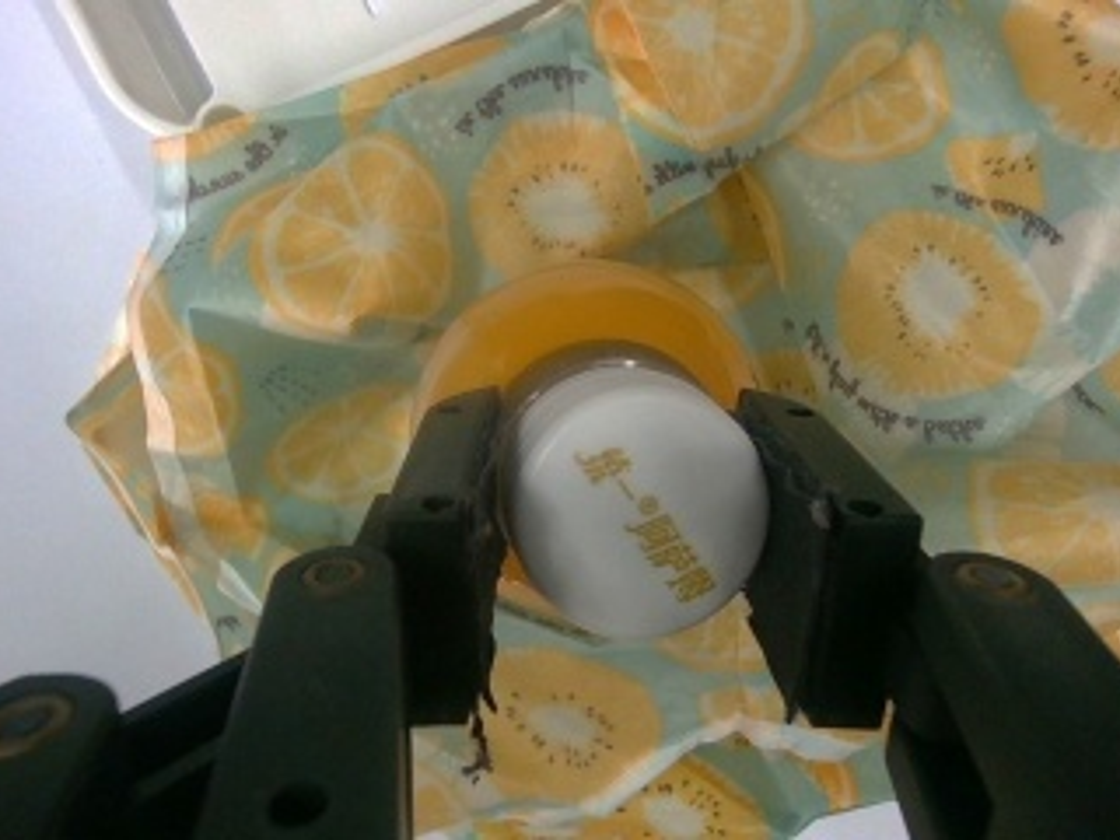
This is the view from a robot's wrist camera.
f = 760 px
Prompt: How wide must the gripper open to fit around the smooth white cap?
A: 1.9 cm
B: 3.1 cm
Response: B

